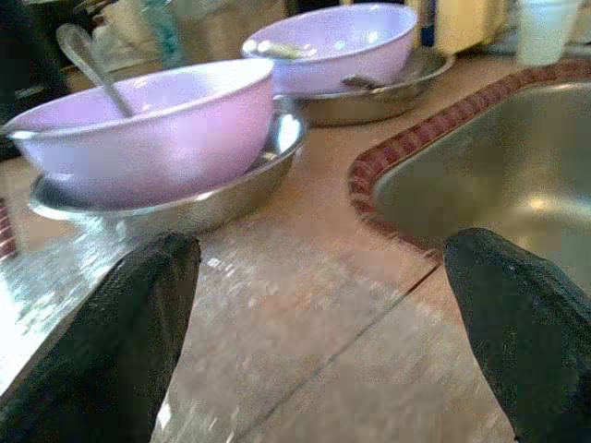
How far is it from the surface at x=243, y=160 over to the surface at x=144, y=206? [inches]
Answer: I'd say 2.1 in.
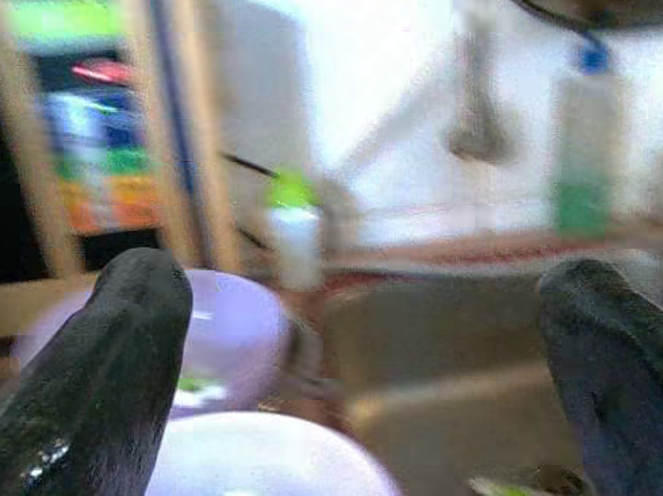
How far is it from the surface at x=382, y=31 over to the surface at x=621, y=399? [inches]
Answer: I'd say 21.4 in.
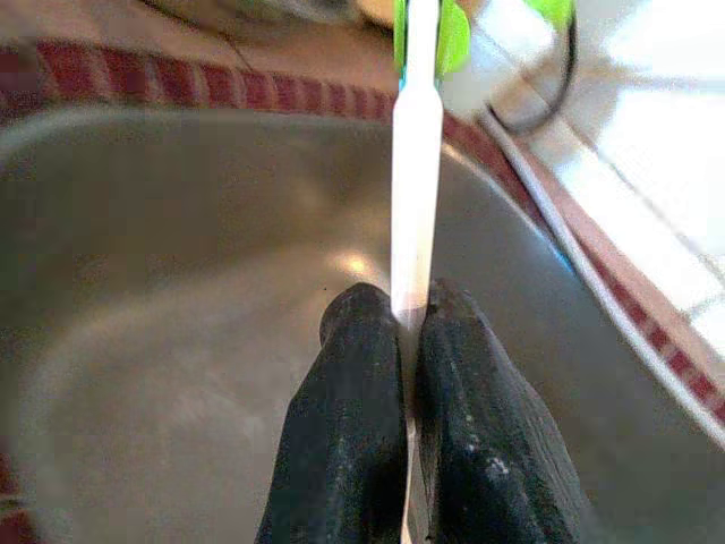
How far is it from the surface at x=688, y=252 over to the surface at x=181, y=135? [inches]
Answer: I'd say 14.3 in.
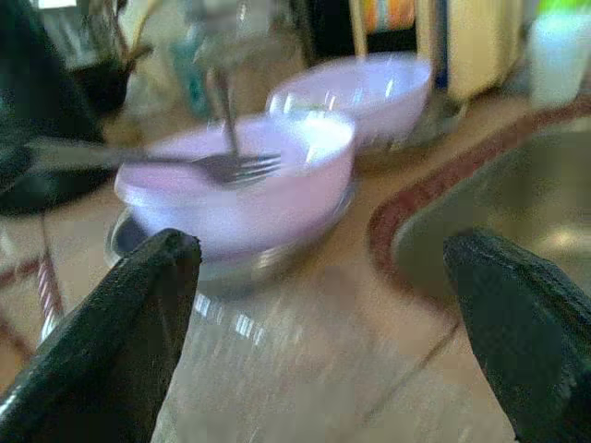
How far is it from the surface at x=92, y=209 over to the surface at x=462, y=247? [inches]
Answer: I'd say 15.5 in.
